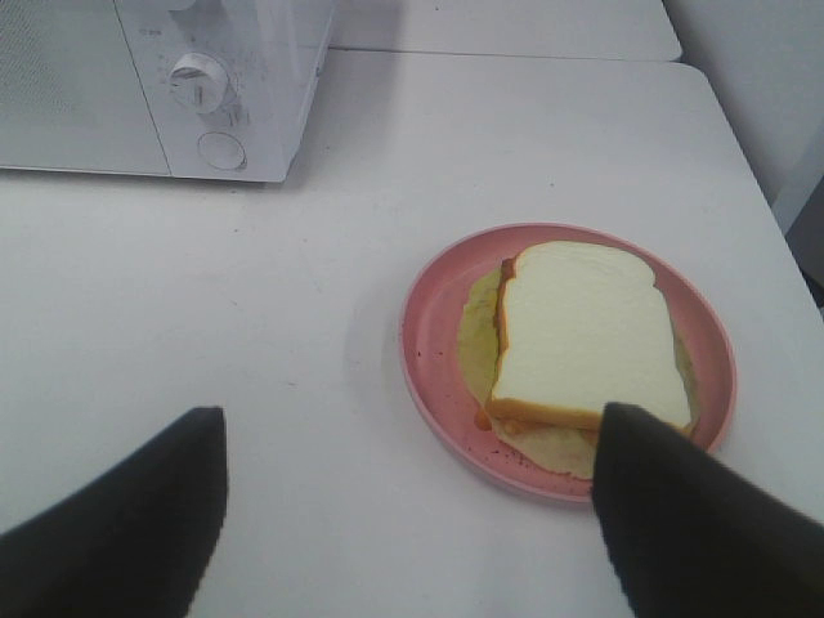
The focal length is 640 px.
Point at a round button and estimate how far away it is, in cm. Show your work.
Position in the image: (222, 151)
Edges: (198, 151), (243, 151)
Size in the image = 243 - 198 = 45 px
True size ≈ 3.6 cm
Distance = focal length * true size / size in the image = 640 * 3.6 / 45 = 51.2 cm
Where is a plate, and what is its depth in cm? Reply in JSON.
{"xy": [439, 292], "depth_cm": 45.1}
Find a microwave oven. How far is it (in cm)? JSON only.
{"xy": [182, 89], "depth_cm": 44.7}
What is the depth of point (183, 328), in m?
0.443
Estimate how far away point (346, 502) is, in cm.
36.1
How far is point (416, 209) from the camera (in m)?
0.531
